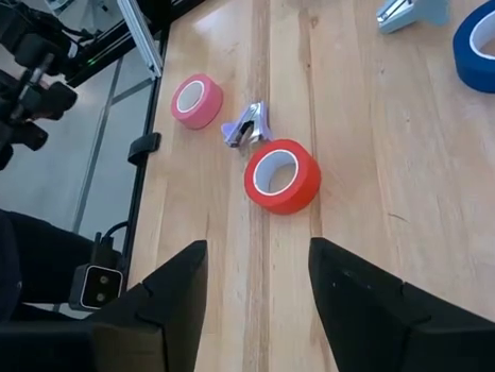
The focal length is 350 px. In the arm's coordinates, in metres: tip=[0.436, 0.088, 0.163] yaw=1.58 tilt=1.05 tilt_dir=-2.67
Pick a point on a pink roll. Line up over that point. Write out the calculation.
Pink roll: at (198, 97)
Going straight down, the gripper lands at: (394, 324)
Offset right in the image ≈ -0.146 m
Offset up in the image ≈ 0.259 m
Image right, in the arm's axes = (cos(yaw), sin(yaw)) = (cos(1.58), sin(1.58)) = (-0.009, 1.000)
Image up, in the arm's axes = (-sin(yaw), cos(yaw)) = (-1.000, -0.009)
Move = offset right · image right + offset up · image up = -0.146 · (-0.009, 1.000) + 0.259 · (-1.000, -0.009) = (-0.258, -0.148) m
Goal = tip + move = (0.436, 0.088) + (-0.258, -0.148) = (0.178, -0.060) m
Length of the move = √((-0.258)² + (-0.148)²) = 0.297 m
Lined up to begin with (within 0.02 m)? 0.297 ≥ 0.02, so no
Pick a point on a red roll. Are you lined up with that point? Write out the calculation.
Red roll: at (280, 153)
Going straight down, the gripper lands at: (394, 324)
Offset right in the image ≈ -0.052 m
Offset up in the image ≈ 0.138 m
Image right, in the arm's axes = (cos(yaw), sin(yaw)) = (cos(1.58), sin(1.58)) = (-0.009, 1.000)
Image up, in the arm's axes = (-sin(yaw), cos(yaw)) = (-1.000, -0.009)
Move = offset right · image right + offset up · image up = -0.052 · (-0.009, 1.000) + 0.138 · (-1.000, -0.009) = (-0.138, -0.053) m
Goal = tip + move = (0.436, 0.088) + (-0.138, -0.053) = (0.298, 0.035) m
Length of the move = √((-0.138)² + (-0.053)²) = 0.148 m
Lined up (within 0.02 m)? 0.148 ≥ 0.02, so no
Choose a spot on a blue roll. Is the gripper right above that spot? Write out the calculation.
Blue roll: at (493, 73)
Going straight down, the gripper lands at: (394, 324)
Offset right in the image ≈ 0.098 m
Offset up in the image ≈ 0.135 m
Image right, in the arm's axes = (cos(yaw), sin(yaw)) = (cos(1.58), sin(1.58)) = (-0.009, 1.000)
Image up, in the arm's axes = (-sin(yaw), cos(yaw)) = (-1.000, -0.009)
Move = offset right · image right + offset up · image up = 0.098 · (-0.009, 1.000) + 0.135 · (-1.000, -0.009) = (-0.136, 0.097) m
Goal = tip + move = (0.436, 0.088) + (-0.136, 0.097) = (0.300, 0.185) m
Length of the move = √((-0.136)² + 0.097²) = 0.167 m
Lined up (within 0.02 m)? 0.167 ≥ 0.02, so no
